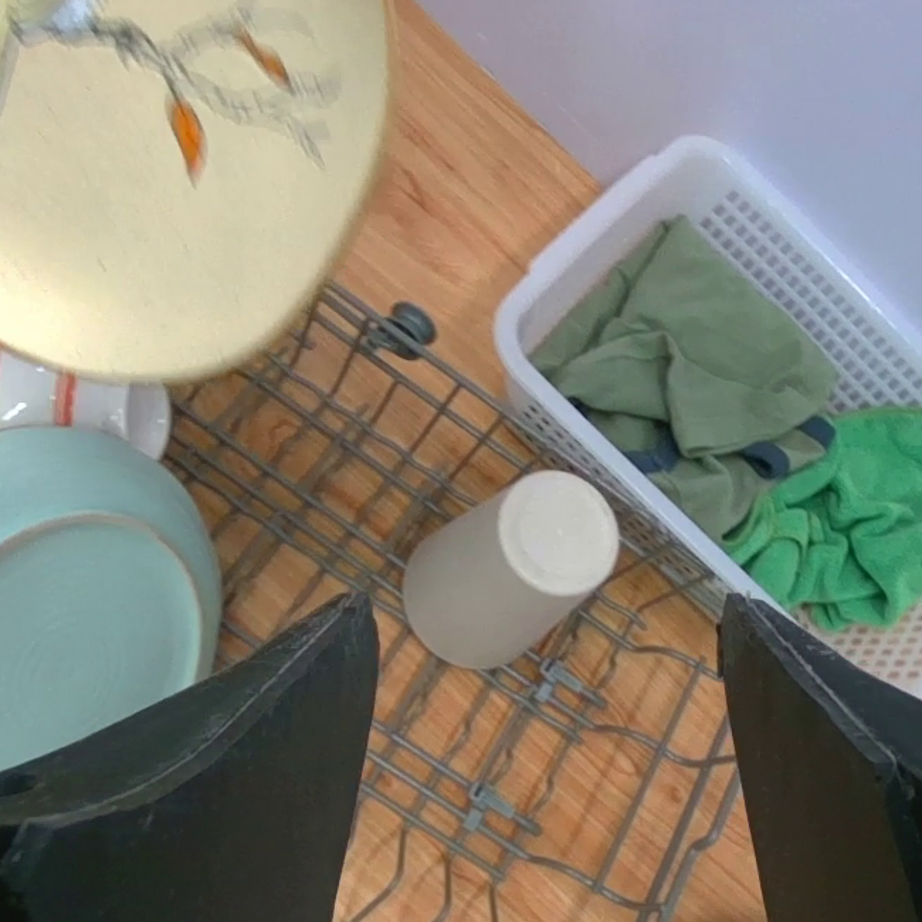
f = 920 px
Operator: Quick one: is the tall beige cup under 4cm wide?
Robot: Nope
